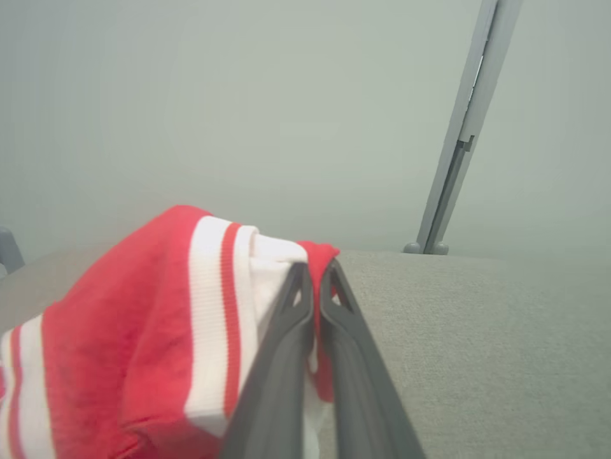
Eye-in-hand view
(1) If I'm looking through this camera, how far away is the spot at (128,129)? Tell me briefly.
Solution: Along the camera's viewing axis, the spot at (128,129) is 61.8cm out.
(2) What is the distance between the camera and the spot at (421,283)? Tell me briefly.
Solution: Looking through the camera, the spot at (421,283) is about 38.5cm away.
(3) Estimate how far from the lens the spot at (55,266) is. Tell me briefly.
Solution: The distance between the lens and the spot at (55,266) is 39.8cm.
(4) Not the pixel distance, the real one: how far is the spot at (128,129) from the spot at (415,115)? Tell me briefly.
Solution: The distance separating the spot at (128,129) and the spot at (415,115) is roughly 56.3cm.
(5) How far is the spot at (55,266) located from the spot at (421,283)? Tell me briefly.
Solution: As the crow flies, the spot at (55,266) to the spot at (421,283) is 46.1cm.
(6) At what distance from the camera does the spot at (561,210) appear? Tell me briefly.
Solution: The distance between the lens and the spot at (561,210) is 72.5cm.
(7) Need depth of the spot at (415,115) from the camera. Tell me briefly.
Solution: The camera sees the spot at (415,115) at a depth of 62.8cm.
